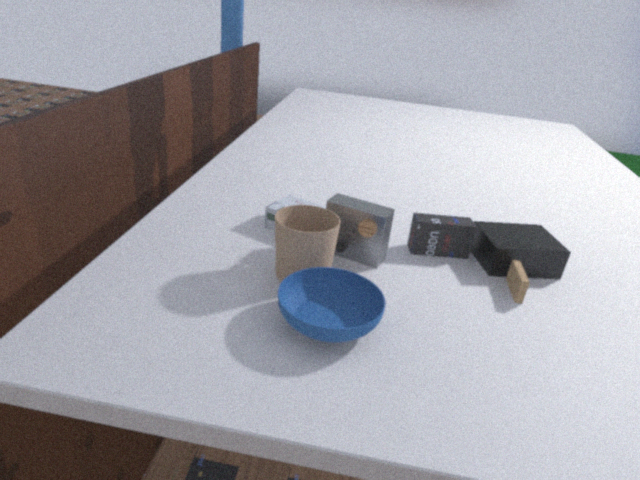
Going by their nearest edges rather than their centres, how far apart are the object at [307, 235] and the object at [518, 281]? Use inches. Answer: 10.3
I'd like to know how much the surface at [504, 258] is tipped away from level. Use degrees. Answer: 90
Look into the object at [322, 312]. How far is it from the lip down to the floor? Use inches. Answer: 1.4
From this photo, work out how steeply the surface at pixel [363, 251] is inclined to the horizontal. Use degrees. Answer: 90
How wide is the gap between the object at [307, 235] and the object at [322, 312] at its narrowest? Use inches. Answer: 0.2
